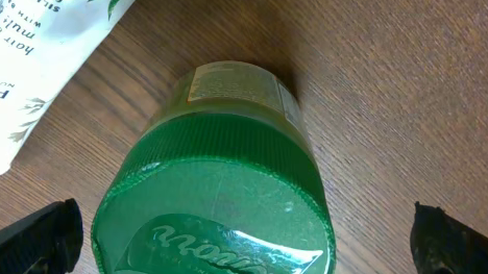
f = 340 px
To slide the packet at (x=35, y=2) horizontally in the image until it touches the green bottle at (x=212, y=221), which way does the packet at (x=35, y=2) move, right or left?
right

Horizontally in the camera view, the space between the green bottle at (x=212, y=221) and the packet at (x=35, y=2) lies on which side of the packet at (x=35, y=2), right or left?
right

